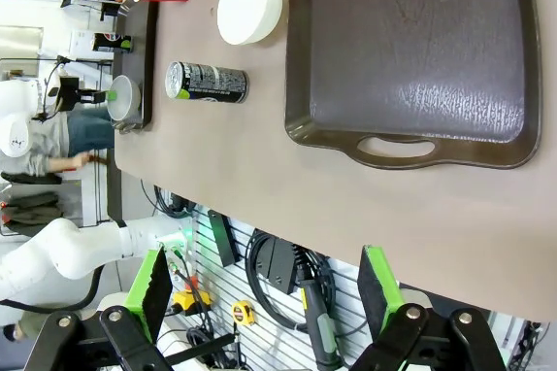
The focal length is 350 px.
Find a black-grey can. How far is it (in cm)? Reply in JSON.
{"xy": [188, 81], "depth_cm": 45.2}
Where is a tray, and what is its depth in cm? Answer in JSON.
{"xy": [412, 47], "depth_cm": 31.0}
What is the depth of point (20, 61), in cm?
295.3
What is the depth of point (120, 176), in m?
3.772
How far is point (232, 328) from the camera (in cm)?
85.2
